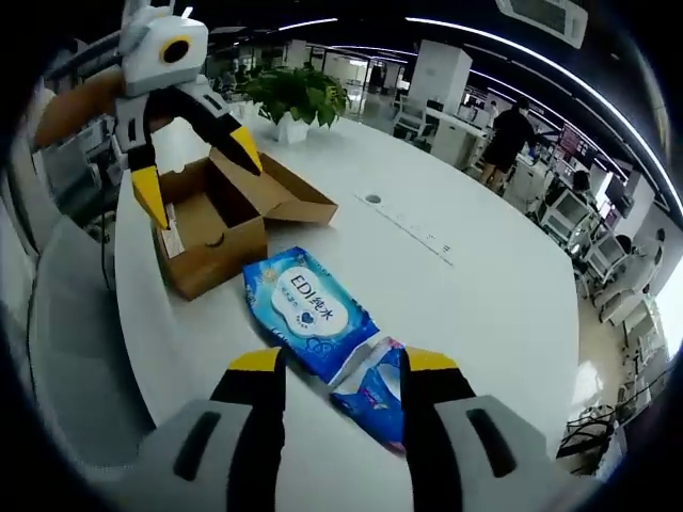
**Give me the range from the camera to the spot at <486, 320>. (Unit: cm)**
approximately 33.3 centimetres

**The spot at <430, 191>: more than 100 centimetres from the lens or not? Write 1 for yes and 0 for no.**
0

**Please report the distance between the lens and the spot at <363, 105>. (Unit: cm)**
approximately 480.2 centimetres

